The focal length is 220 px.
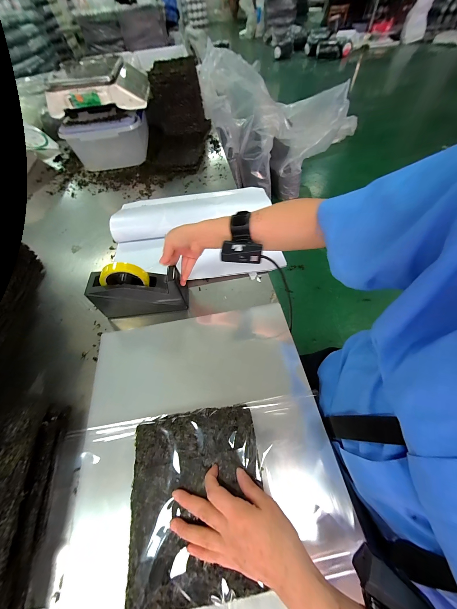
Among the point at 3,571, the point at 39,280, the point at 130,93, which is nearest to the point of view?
the point at 3,571

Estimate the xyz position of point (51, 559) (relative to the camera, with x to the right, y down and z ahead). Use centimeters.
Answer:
(-25.8, 37.3, 31.7)

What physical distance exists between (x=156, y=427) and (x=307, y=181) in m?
2.04

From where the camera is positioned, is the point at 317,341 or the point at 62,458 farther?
the point at 317,341

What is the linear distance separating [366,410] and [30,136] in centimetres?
146.5

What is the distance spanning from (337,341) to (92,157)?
4.454 ft

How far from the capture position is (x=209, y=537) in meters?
0.26

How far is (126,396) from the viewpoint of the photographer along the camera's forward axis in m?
0.43

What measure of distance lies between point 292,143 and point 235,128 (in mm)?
470

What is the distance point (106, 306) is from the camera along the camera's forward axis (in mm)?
509

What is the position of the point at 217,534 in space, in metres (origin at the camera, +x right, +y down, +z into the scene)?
(-0.014, 0.281, 0.265)

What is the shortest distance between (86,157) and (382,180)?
3.500 ft

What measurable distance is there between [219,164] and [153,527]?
1.05 meters

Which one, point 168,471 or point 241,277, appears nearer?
point 168,471

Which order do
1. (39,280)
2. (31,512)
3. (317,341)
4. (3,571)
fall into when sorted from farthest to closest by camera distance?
(317,341) > (39,280) > (31,512) > (3,571)

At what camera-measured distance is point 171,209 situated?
2.165ft

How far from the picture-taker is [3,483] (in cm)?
31.7

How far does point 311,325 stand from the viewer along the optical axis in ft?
3.79

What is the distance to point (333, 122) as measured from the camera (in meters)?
1.37

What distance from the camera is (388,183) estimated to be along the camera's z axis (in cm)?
23.6

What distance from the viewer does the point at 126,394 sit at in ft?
1.42

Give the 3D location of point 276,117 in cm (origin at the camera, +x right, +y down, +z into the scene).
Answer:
(27.2, -106.6, 123.9)

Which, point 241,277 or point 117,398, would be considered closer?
point 117,398
